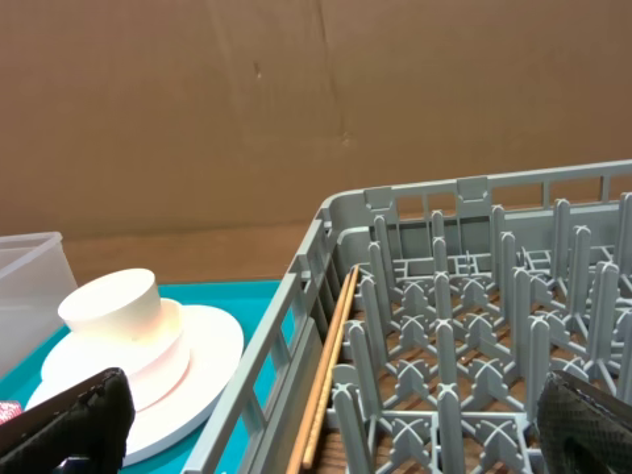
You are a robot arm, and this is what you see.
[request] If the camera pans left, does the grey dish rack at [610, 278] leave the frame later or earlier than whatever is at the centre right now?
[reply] earlier
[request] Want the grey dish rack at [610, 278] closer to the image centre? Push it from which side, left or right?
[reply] right
